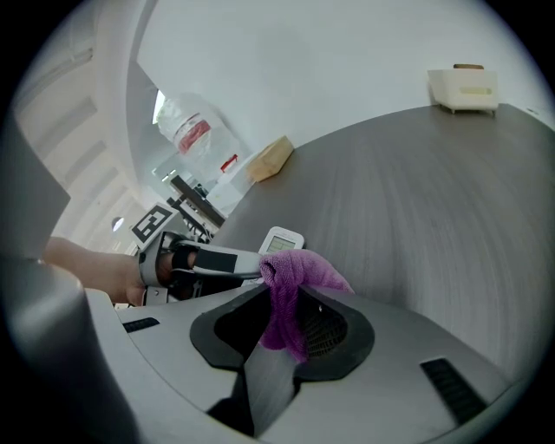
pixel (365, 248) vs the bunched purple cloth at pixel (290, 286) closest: the bunched purple cloth at pixel (290, 286)
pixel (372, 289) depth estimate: 0.10 metres
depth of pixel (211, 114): 0.47 metres
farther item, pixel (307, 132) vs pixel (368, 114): pixel (307, 132)
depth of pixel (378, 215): 0.14 metres
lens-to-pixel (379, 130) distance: 0.28 metres
